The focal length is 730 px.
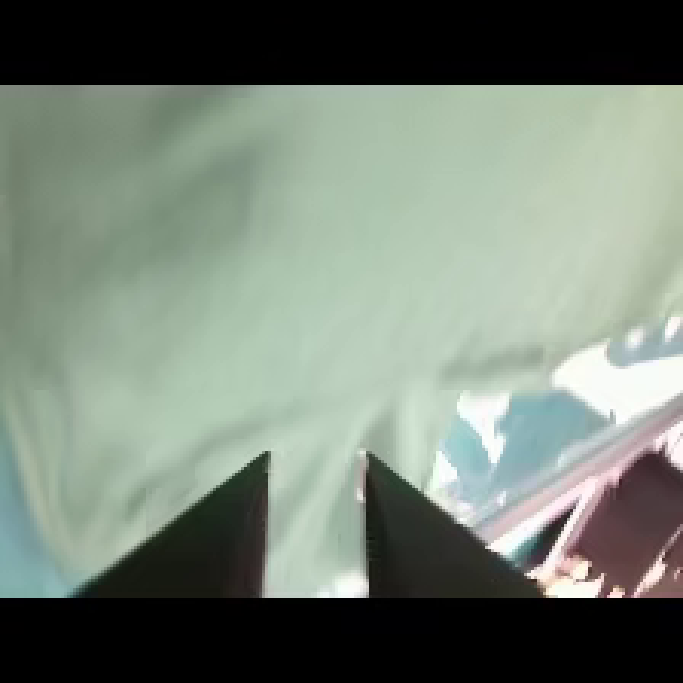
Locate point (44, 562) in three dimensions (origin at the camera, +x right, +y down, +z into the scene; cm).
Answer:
(-9.9, 7.6, 26.4)

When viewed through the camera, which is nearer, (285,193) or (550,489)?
(285,193)

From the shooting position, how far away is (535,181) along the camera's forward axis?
32.7 centimetres

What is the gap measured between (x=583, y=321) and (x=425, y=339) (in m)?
0.156

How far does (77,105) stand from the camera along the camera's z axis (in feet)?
0.587

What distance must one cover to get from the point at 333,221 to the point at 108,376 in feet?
0.306

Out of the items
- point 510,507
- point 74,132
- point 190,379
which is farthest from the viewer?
point 510,507

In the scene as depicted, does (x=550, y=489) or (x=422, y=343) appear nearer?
(x=422, y=343)

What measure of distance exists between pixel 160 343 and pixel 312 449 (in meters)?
0.118

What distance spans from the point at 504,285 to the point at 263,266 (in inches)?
6.19

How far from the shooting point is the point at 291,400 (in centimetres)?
30.3

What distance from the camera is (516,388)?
443 millimetres

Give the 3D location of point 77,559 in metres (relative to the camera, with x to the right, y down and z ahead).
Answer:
(-0.090, 0.078, 0.275)

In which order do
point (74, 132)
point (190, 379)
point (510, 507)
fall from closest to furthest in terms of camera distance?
point (74, 132), point (190, 379), point (510, 507)

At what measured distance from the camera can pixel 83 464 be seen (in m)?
0.249

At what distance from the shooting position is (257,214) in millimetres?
235

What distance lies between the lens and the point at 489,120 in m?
0.282

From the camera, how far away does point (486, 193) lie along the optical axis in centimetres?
30.7

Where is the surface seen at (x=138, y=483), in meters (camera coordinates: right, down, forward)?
(-0.067, 0.048, 0.272)

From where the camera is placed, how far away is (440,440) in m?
0.418

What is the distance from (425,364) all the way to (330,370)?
0.066 metres

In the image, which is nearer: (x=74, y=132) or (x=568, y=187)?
(x=74, y=132)
